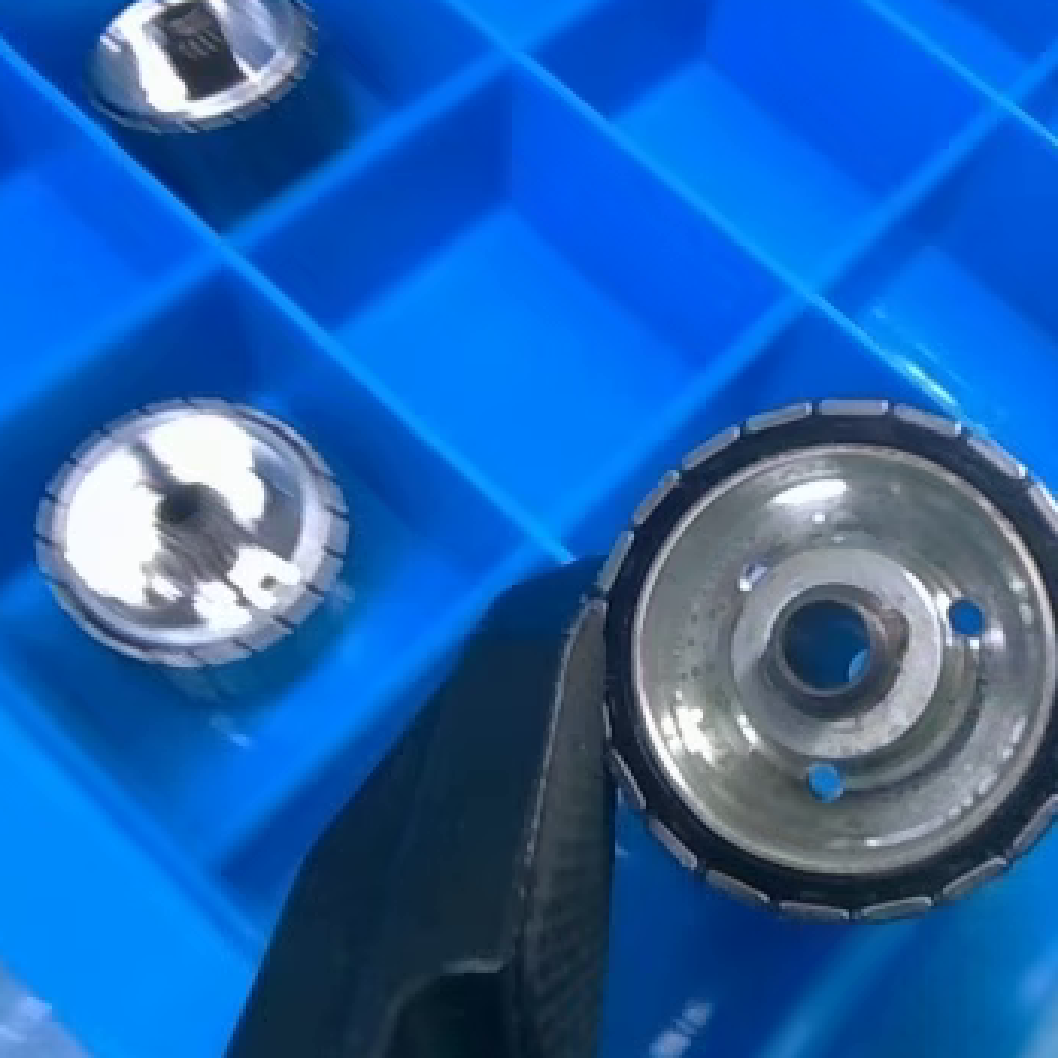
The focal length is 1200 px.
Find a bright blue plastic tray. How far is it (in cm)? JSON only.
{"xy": [777, 80], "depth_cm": 20.1}
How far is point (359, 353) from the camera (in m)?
0.174
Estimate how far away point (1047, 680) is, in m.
0.091
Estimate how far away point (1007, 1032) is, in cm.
10.8
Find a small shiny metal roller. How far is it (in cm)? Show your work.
Pixel: (192, 525)
Edge pixels: (66, 468), (324, 602)
Apparent span = √((324 - 66)² + (602 - 468)²) = 291 px
Actual span ≈ 3.5 cm
Depth = focal length · actual span / apparent span = 1200 · 3.5 / 291 = 14.4 cm
